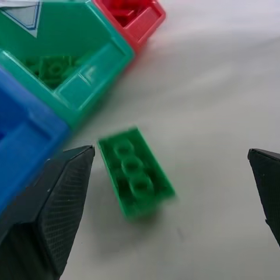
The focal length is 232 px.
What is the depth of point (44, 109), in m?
0.161
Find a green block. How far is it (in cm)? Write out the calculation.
Pixel: (135, 171)
Edge pixels: (111, 181), (158, 163)
Span in the image = √((158 − 111)² + (181 − 163)²) = 50 px
Physical span ≈ 3.2 cm
Distance = focal length × physical span ÷ span in the image = 232 × 3.2 ÷ 50 = 14.8 cm
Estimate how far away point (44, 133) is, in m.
0.155
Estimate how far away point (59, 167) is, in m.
0.072
